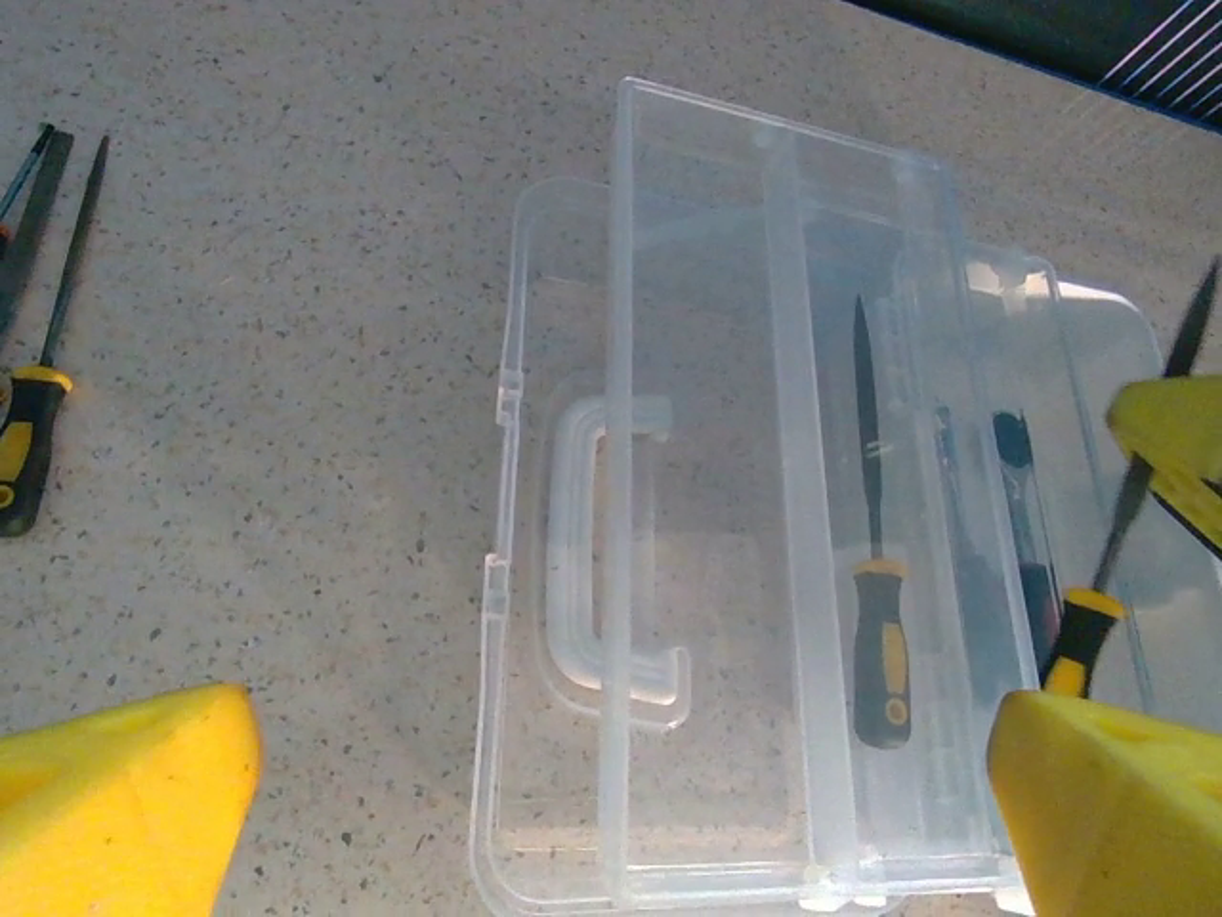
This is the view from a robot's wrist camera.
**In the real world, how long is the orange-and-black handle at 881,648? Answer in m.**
close to 0.062m

